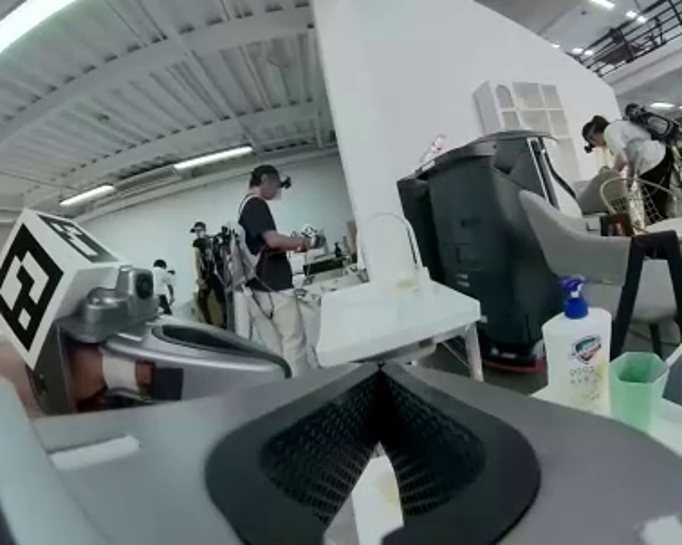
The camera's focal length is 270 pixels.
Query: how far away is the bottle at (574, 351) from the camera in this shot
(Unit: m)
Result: 0.260 meters
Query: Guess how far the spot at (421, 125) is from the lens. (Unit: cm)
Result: 209.6 centimeters
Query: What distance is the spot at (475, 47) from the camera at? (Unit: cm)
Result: 202.7 centimeters
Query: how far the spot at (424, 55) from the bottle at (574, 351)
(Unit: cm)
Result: 281.3 centimeters
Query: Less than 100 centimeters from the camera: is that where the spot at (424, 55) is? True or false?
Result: false
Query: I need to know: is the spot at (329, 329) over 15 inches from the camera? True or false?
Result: true
